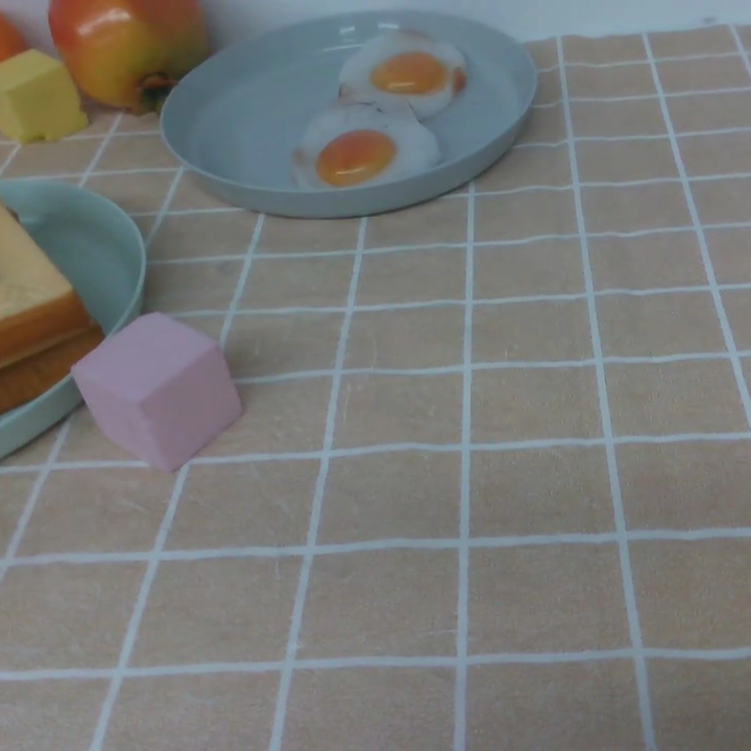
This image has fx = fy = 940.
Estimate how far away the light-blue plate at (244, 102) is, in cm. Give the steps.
Physical span ~ 18.5 cm
Edge pixels: (172, 151), (536, 78)
Span in pixels = sqrt((536 - 172)**2 + (151 - 78)**2) = 371 px
Depth = focal length * physical span / span in pixels = 940 * 18.5 / 371 = 46.9 cm
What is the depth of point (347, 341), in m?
0.36
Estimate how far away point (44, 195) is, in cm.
43.0
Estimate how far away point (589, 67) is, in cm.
51.4
